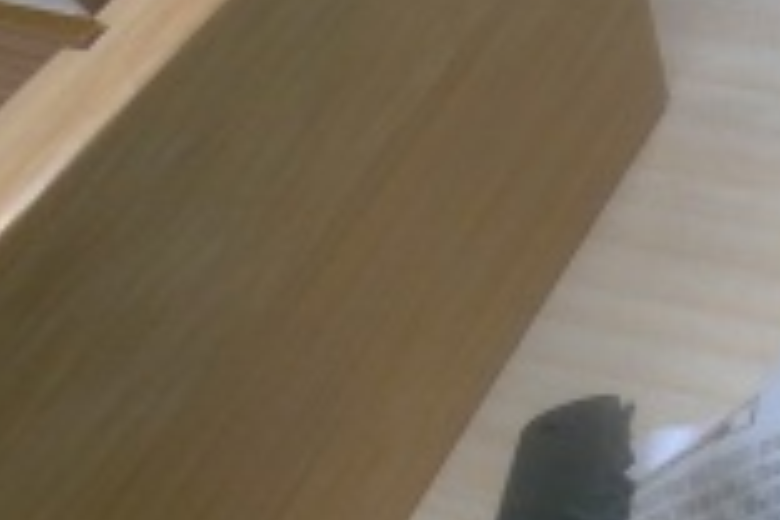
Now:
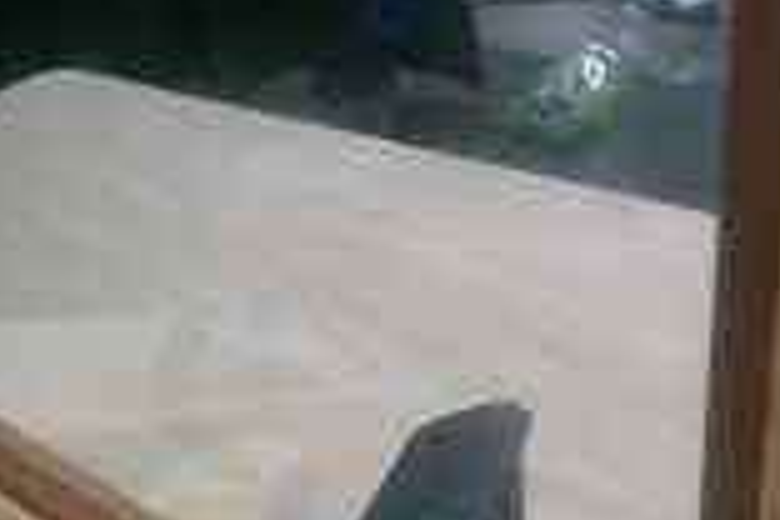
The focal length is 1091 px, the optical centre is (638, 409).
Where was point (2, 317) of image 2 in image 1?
out of view
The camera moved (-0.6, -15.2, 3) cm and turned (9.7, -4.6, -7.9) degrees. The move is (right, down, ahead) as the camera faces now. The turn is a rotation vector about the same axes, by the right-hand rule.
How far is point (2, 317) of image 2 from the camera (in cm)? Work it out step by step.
In image 1: out of view, so can't triangulate
Depth by eye ≈ 18.4 cm
